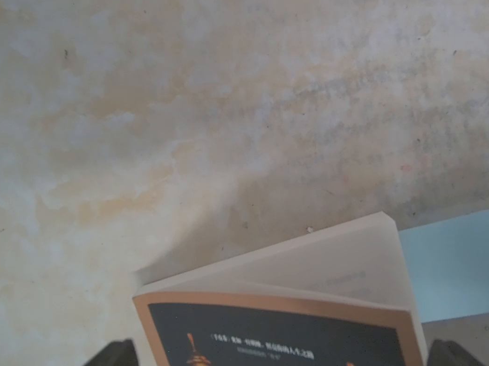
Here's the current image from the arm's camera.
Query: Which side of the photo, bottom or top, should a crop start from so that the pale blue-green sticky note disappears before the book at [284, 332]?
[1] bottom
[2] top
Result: 2
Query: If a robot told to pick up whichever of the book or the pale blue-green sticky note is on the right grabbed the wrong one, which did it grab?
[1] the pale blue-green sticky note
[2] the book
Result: 2
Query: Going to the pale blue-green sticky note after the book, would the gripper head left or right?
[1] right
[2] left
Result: 1
